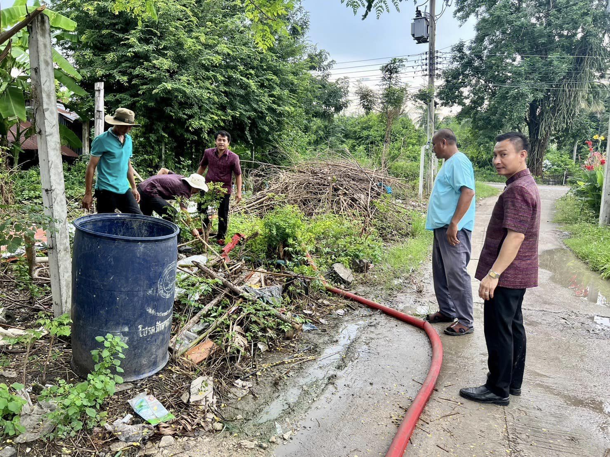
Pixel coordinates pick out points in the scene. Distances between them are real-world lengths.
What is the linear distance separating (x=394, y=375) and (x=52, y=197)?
120 inches

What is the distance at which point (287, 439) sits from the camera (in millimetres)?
2473

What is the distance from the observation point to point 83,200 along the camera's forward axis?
436cm

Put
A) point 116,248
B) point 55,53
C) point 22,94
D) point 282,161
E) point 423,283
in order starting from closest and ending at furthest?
point 116,248, point 22,94, point 55,53, point 423,283, point 282,161

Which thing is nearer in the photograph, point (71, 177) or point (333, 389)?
point (333, 389)

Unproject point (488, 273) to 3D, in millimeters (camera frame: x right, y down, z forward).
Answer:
(1255, 310, 2723)

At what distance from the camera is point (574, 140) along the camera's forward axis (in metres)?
31.4

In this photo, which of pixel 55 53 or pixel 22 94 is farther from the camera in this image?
pixel 55 53

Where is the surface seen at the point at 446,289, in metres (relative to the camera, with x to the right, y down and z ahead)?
(1.51, 0.65, 4.25)

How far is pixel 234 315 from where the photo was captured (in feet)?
11.9

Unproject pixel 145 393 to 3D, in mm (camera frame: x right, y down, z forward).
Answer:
(-1087, 1123, 2711)

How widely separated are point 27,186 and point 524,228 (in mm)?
7153

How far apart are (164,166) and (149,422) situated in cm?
1137

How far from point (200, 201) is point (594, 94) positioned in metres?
32.4

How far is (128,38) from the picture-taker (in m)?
11.4

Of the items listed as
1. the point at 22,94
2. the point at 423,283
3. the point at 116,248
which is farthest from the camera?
the point at 423,283

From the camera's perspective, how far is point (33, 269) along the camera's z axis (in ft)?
13.3

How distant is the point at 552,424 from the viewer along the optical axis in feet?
8.70

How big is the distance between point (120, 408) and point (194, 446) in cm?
58

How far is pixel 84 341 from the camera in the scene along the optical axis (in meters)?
2.69

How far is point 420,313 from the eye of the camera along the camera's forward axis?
183 inches

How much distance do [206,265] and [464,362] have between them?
2.68 metres

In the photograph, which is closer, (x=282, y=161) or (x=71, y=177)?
(x=71, y=177)
